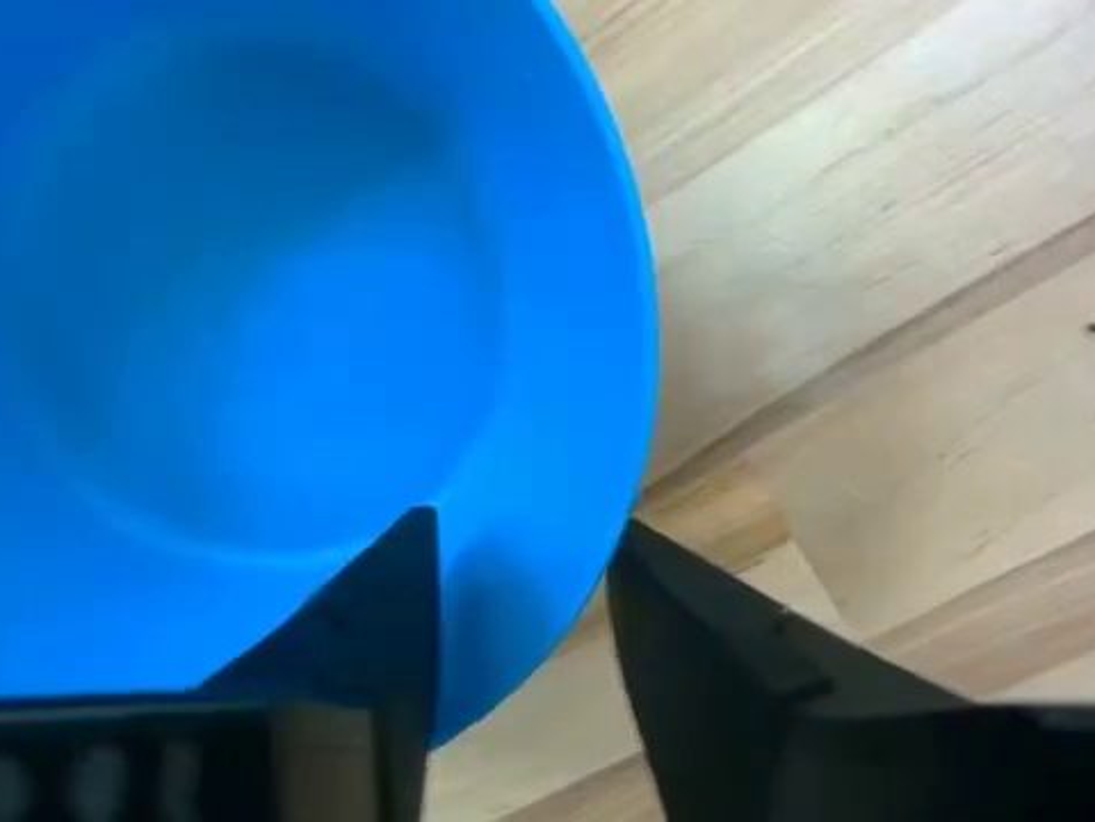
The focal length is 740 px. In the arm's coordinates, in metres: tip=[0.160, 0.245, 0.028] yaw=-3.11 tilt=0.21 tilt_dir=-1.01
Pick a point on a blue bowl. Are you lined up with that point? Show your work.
Blue bowl: pixel (192, 297)
Spot straight below the gripper: (533, 547)
Error right in the image: about -0.059 m
Error up in the image: about 0.036 m
Image right, in the arm's axes = (cos(yaw), sin(yaw)) = (cos(-3.11), sin(-3.11)) = (-1.000, -0.032)
Image up, in the arm's axes = (-sin(yaw), cos(yaw)) = (0.032, -1.000)
Move = error right * image right + error up * image up = -0.059 * (-1.000, -0.032) + 0.036 * (0.032, -1.000) = (0.060, -0.034) m
New position = tip + move = (0.160, 0.245) + (0.060, -0.034) = (0.220, 0.211) m
Length of the move = sqrt(0.060^2 + (-0.034)^2) = 0.069 m
Lined up (within 0.02 m)? 0.069 >= 0.02, so no
